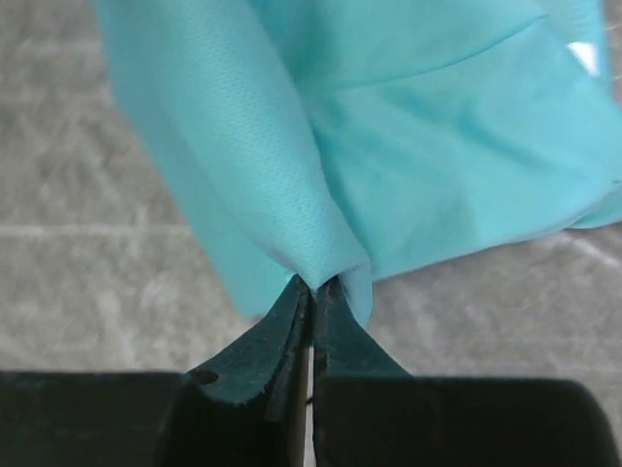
Between the small white label located at x=583, y=56 and the point at x=284, y=126, the one that lies farther from the camera is the small white label located at x=583, y=56.
Looking at the point at x=242, y=372 and the point at x=284, y=227, what sits nearer the lens is the point at x=242, y=372.
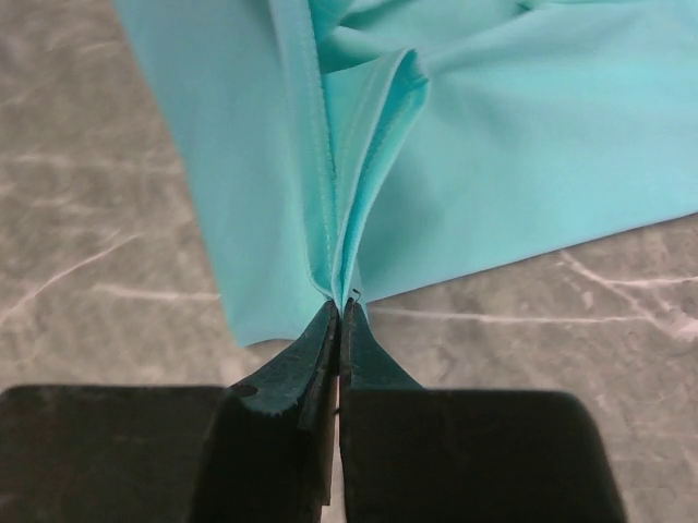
Between the t-shirt located at x=524, y=131 and the table located at x=108, y=218, the one that lies farther from the camera is the table.
Looking at the point at x=47, y=491 and the point at x=34, y=44, what sits nearer the lens is the point at x=47, y=491.
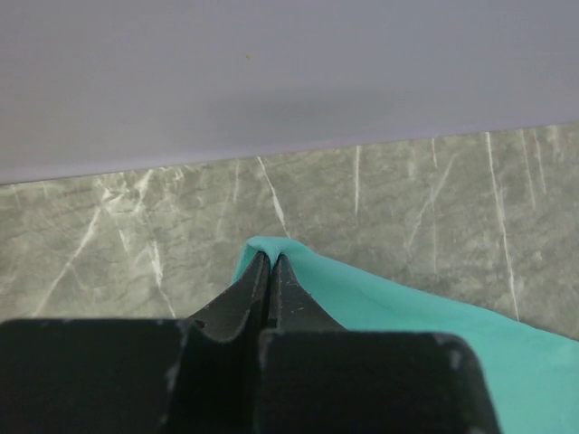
Looking at the point at x=429, y=114 and the point at x=218, y=248, what sits nearer the lens is the point at x=218, y=248.
